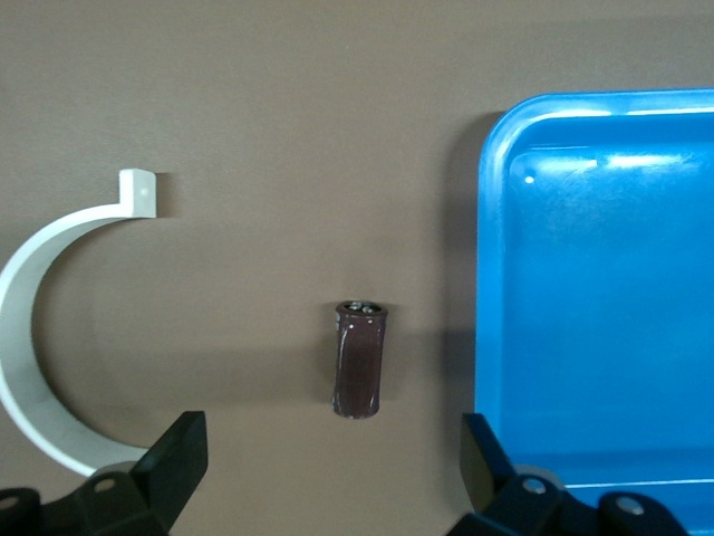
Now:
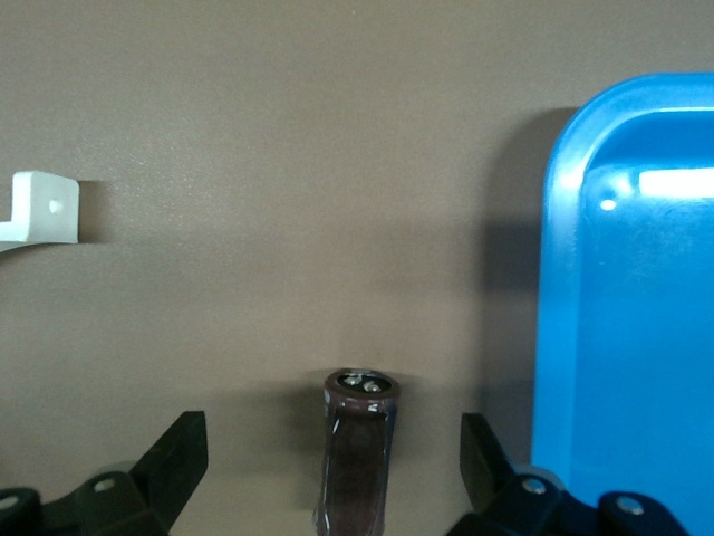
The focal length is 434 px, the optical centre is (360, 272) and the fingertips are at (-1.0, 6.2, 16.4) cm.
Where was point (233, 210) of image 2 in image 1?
[266, 191]
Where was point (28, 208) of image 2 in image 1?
[131, 194]
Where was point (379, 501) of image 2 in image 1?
[375, 386]
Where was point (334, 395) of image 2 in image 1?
[342, 315]
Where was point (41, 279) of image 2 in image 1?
[131, 244]
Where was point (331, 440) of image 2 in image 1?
[341, 345]
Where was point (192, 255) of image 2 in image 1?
[237, 224]
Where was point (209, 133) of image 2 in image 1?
[247, 136]
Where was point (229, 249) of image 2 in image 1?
[264, 219]
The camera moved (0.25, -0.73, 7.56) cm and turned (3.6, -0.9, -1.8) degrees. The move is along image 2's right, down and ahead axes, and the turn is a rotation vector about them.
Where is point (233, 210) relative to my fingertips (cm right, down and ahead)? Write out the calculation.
Match in image 1: (266, 191)
Lens distortion: small
Without the rotation = (266, 191) rotated by (-3.6, 0.9, 1.8) degrees = (276, 216)
Shift in x = 276 - 233 = 43 px
Pixels from centre = 276 - 360 = -84 px
Depth = (focal length · move right - pixels from centre · move ahead) / shift = (434 · 0.25 - (-84) · 7.56) / 43 = (108.5 - (-635.04)) / 43 = 743.54 / 43 = 17.3 cm
Right of the camera = (x - centre x) · depth / focal length = (233 - 360) · 17.3 / 434 = -5.1 cm
Down from the camera = (y - centre y) · depth / focal length = (210 - 272) · 17.3 / 434 = -2.5 cm
Offset = (right, down, depth) - fingertips = (-5.1, -2.5, 17.3) - (-1.0, 6.2, 16.4) = (-4.1, -8.7, 0.9) cm
Between the fingers? no
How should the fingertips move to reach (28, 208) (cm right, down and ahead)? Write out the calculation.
Match in image 1: (131, 194)
Lens distortion: small
Without the rotation = (131, 194) rotated by (-3.6, 0.9, 1.8) degrees = (144, 215)
Shift in x = 144 - 28 = 116 px
Pixels from centre = 144 - 360 = -216 px
Depth = (focal length · move right - pixels from centre · move ahead) / shift = (434 · 0.25 - (-216) · 7.56) / 116 = (108.5 - (-1632.96)) / 116 = 1741.46 / 116 = 15.0 cm
Right of the camera ≈ -11.6 cm
Down from the camera ≈ -2.3 cm
Offset = (right, down, depth) - fingertips = (-11.6, -2.3, 15.0) - (-1.0, 6.2, 16.4) = (-10.6, -8.5, -1.4) cm
Between the fingers? no
